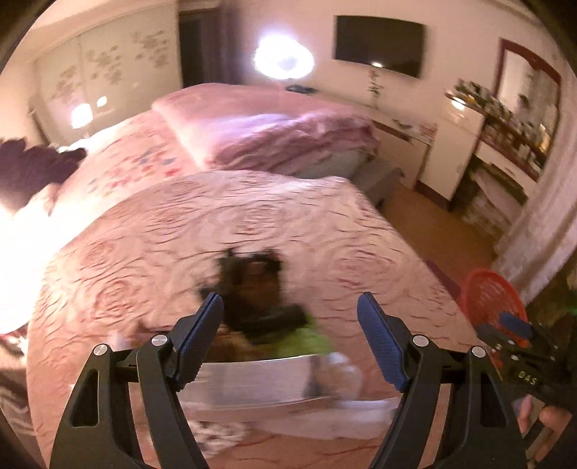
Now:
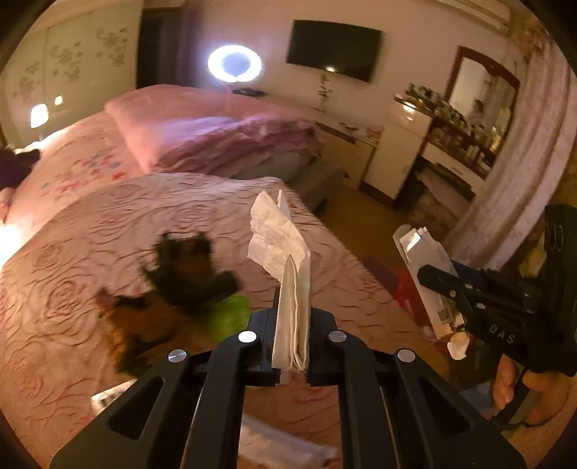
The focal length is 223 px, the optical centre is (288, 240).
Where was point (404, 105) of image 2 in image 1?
[455, 102]
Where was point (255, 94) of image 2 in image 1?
[305, 91]
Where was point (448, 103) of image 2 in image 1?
[497, 99]
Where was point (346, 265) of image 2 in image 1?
[417, 273]
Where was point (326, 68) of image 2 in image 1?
[373, 63]
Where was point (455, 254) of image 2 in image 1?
[508, 260]
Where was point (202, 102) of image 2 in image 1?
[254, 99]
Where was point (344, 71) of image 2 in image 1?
[391, 67]
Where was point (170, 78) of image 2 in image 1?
[215, 77]
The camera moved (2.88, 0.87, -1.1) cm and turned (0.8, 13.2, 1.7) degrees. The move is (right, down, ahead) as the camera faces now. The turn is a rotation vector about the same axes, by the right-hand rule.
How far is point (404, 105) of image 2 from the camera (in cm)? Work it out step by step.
Match in image 1: (455, 102)
Lens distortion: too large to triangulate
Depth: about 108.6 cm
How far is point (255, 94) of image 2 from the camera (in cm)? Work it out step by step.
Match in image 1: (305, 91)
Lens distortion: too large to triangulate
Depth: about 198.9 cm
